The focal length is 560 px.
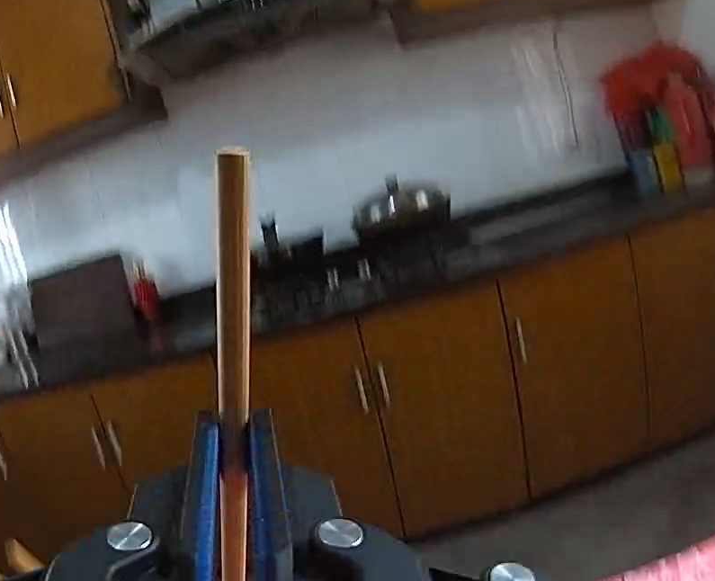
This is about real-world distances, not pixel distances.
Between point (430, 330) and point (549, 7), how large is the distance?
1.22 meters

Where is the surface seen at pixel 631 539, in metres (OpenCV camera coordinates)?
(0.765, 0.639, 1.246)

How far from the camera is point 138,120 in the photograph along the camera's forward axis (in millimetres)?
1699

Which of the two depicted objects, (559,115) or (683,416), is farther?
(559,115)

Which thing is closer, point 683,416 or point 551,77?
point 683,416

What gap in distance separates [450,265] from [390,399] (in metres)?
0.39

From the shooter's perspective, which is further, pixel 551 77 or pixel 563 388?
pixel 551 77

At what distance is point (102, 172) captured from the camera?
1868 mm

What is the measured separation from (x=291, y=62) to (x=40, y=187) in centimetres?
107.8

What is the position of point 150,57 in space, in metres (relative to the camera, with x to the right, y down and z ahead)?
(-0.596, -0.712, 1.485)

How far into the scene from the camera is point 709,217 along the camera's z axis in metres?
1.39

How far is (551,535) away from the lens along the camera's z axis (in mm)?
1381

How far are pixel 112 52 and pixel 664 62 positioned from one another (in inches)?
74.26

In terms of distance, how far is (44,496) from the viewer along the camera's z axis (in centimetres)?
142.5

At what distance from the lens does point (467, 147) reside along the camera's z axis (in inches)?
75.18

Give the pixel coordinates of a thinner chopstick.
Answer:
(232, 288)

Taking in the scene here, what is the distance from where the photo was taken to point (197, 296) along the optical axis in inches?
75.04

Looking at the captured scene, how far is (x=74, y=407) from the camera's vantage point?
4.547 feet
